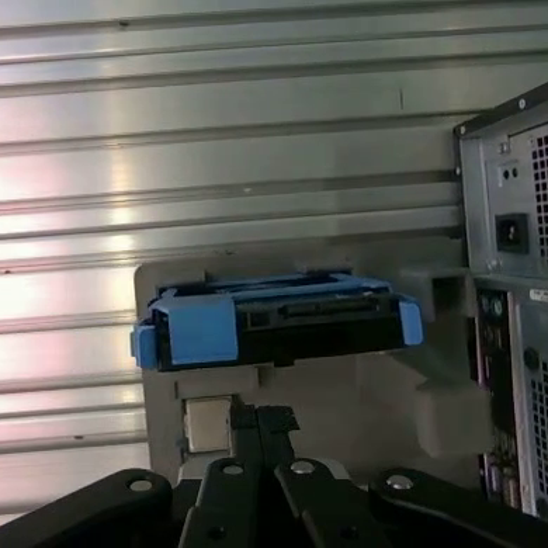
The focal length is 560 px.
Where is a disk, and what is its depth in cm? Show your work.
Pixel: (281, 323)
Opposite edges: (133, 332), (419, 308)
Size in pixels = √((419 − 133)² + (332 − 308)²) = 287 px
Physical size ≈ 11.0 cm
Distance = focal length × physical size ÷ size in pixels = 560 × 11.0 ÷ 287 = 21.5 cm
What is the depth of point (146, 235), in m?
0.38
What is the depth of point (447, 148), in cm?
38.6
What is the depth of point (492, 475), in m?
0.35
